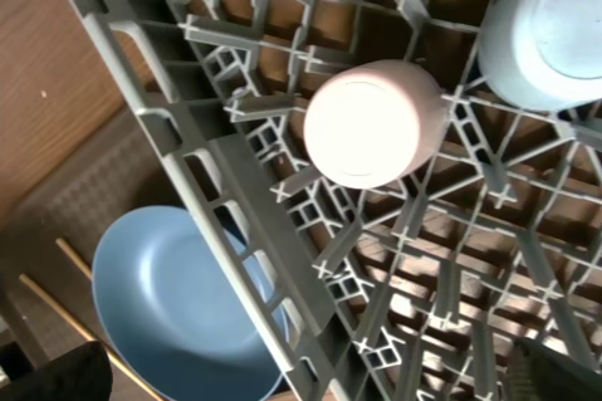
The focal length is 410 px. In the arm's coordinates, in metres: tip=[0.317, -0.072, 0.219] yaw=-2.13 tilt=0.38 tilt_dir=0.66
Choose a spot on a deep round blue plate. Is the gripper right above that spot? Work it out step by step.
Deep round blue plate: at (172, 314)
Spot straight below the gripper: (407, 190)
Error right in the image ≈ -0.226 m
Error up in the image ≈ -0.154 m
Image right, in the arm's axes = (cos(yaw), sin(yaw)) = (cos(-2.13), sin(-2.13)) = (-0.531, -0.848)
Image up, in the arm's axes = (-sin(yaw), cos(yaw)) = (0.848, -0.531)
Move = error right × image right + error up × image up = -0.226 × (-0.531, -0.848) + (-0.154) × (0.848, -0.531) = (-0.011, 0.273) m
New position = tip + move = (0.317, -0.072) + (-0.011, 0.273) = (0.306, 0.201) m
Length of the move = √((-0.011)² + 0.273²) = 0.273 m
Lined up (within 0.02 m)? 0.273 ≥ 0.02, so no
